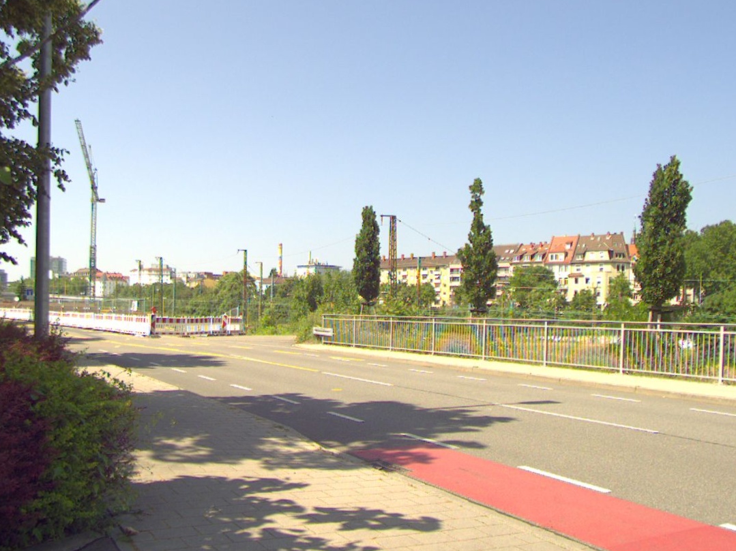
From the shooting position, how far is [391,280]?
61712 millimetres

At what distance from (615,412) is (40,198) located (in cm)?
885

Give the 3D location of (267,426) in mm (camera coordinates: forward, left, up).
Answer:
(7870, 1205, -1732)

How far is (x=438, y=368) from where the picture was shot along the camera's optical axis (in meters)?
17.8

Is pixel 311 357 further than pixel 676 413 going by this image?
Yes

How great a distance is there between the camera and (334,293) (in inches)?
1743

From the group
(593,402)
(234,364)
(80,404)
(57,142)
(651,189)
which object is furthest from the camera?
(651,189)

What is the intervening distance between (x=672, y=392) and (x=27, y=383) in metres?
13.4

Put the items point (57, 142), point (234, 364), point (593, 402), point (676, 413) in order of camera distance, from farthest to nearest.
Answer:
point (234, 364) → point (593, 402) → point (676, 413) → point (57, 142)

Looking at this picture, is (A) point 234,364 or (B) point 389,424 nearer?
(B) point 389,424

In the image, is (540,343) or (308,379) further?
(540,343)

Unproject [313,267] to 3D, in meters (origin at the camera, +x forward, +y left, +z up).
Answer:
(53.77, 4.45, 0.59)

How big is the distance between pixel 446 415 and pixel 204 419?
3686 mm

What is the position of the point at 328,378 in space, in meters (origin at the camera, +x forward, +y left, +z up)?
(14.36, 0.87, -2.13)

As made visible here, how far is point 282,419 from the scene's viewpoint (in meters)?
8.33

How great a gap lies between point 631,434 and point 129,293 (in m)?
34.1

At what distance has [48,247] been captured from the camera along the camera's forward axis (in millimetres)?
7874

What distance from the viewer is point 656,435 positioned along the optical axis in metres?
8.82

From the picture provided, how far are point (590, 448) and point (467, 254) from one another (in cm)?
1763

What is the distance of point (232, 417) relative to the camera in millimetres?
8235

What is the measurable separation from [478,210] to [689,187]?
741cm

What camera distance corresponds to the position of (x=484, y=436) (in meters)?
8.50

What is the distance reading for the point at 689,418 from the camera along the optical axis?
10.4 meters
